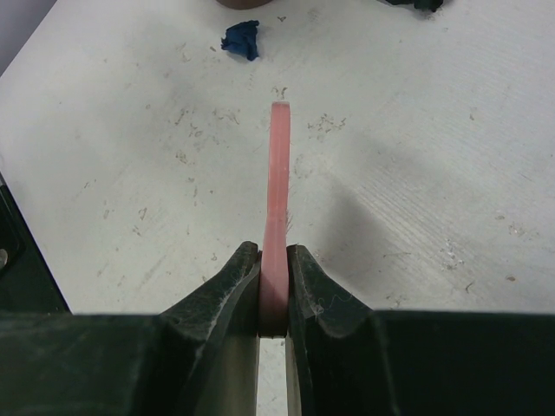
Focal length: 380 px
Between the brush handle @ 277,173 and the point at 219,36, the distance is 14 inches.
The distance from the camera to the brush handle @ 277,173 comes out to 7 inches.
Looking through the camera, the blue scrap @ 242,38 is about 16 inches away.
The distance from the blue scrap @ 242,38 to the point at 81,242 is 12 inches.
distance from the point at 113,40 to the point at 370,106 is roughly 16 inches
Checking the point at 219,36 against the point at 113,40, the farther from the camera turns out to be the point at 113,40.
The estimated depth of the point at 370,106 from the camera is 14 inches.
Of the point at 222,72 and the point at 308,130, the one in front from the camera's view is the point at 308,130.
